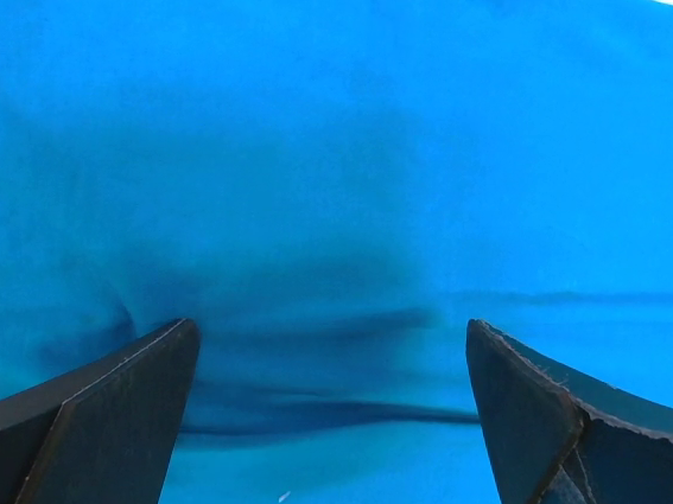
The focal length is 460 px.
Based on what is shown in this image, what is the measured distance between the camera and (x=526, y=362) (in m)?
0.102

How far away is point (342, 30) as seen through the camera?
5.79 inches

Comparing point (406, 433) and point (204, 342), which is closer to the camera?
point (204, 342)

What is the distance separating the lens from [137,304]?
0.149 m

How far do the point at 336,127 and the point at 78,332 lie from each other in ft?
0.342

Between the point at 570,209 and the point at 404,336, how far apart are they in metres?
0.085

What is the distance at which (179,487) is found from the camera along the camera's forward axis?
0.542ft

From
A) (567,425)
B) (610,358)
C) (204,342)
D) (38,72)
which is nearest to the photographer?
(567,425)

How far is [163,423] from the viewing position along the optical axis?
4.80 inches

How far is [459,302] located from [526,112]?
76mm

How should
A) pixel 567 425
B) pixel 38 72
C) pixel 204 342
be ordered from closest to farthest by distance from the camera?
pixel 567 425
pixel 38 72
pixel 204 342

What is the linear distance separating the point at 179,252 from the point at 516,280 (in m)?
0.128

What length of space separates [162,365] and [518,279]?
135mm

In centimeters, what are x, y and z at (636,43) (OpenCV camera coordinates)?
(11.8, -8.2, 17.4)

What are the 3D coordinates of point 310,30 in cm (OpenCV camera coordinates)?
(-0.8, -6.9, 14.5)

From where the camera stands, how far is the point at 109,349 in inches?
5.90

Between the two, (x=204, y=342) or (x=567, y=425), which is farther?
(x=204, y=342)

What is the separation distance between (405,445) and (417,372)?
0.032 metres

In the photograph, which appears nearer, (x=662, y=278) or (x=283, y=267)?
(x=283, y=267)

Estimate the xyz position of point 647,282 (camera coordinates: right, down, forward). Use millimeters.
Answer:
(140, 14, 201)

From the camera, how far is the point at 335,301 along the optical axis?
166mm

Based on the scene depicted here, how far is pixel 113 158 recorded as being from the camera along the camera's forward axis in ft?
0.455

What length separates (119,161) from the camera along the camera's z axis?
139mm
